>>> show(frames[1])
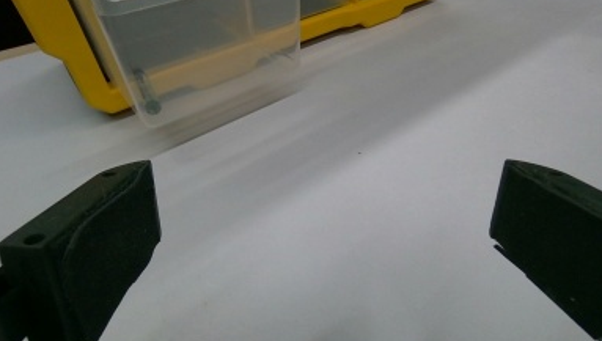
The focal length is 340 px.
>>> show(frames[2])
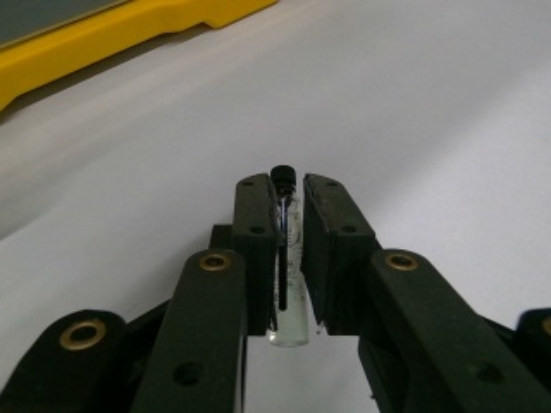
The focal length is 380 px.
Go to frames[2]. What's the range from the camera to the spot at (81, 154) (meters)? 0.155 metres, roughly.
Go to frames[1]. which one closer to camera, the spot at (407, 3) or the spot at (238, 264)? The spot at (238, 264) is closer to the camera.
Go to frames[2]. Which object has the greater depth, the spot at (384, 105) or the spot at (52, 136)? I think the spot at (384, 105).
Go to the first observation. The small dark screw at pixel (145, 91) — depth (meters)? It's 0.184 metres away.
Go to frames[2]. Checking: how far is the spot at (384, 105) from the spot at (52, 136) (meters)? Just about 0.155 metres.
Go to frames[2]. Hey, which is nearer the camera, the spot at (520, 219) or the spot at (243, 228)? The spot at (243, 228), by the look of it.
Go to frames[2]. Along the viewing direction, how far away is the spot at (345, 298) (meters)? 0.083 metres from the camera.
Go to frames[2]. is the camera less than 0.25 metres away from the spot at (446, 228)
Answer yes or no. yes
